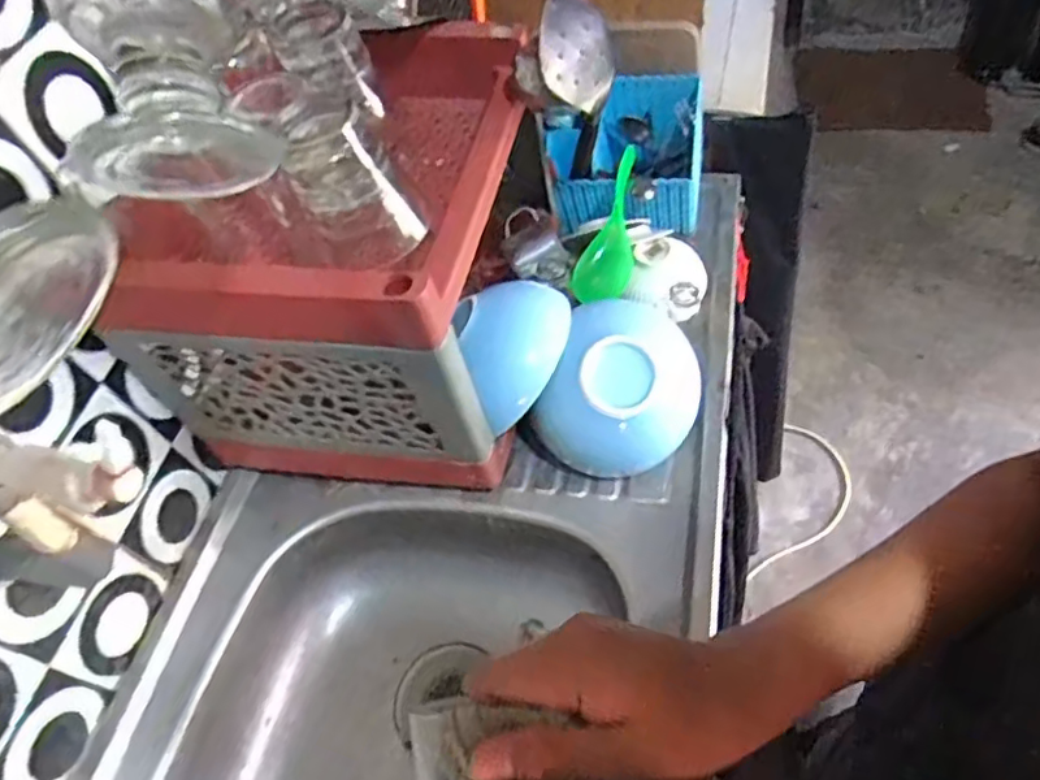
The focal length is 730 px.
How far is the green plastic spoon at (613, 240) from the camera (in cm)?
79.8
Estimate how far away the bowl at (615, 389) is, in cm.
71.9
